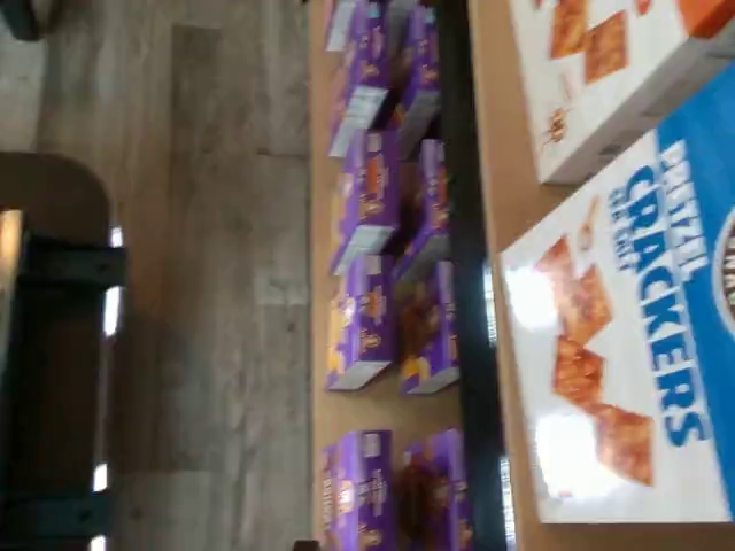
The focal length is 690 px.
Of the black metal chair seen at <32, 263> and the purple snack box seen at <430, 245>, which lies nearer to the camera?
the black metal chair

